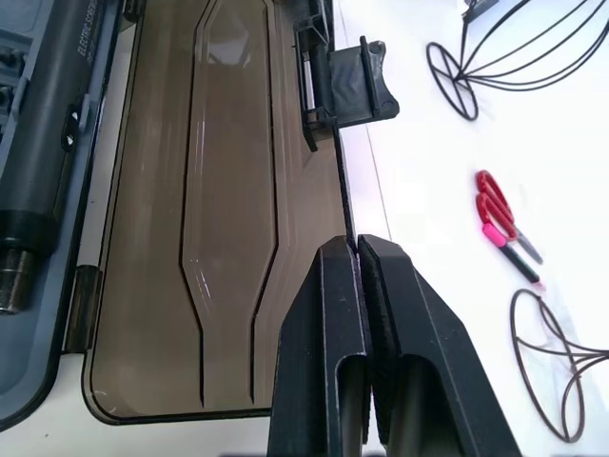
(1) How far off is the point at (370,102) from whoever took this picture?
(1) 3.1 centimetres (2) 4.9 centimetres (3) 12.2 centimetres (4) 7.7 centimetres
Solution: 3
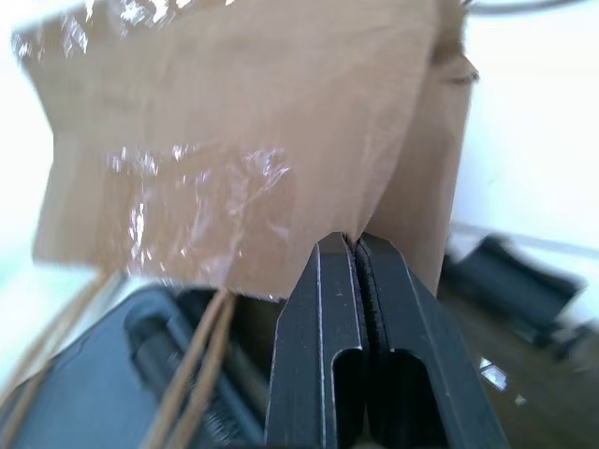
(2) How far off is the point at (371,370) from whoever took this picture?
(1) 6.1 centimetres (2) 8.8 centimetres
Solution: 1
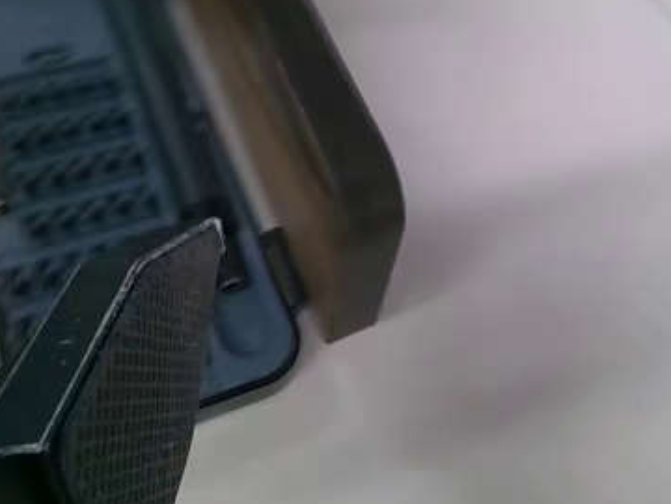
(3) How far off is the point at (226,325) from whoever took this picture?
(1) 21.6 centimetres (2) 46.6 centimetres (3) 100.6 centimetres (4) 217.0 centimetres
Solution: 1
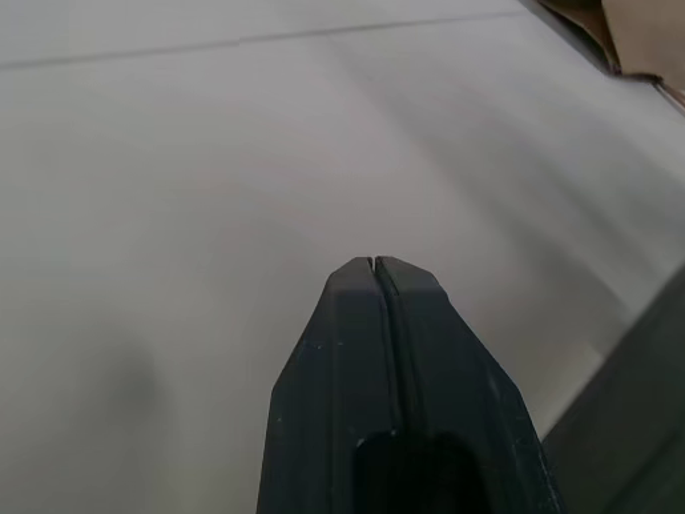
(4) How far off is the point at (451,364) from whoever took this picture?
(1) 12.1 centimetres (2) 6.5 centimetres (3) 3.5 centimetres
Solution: 2
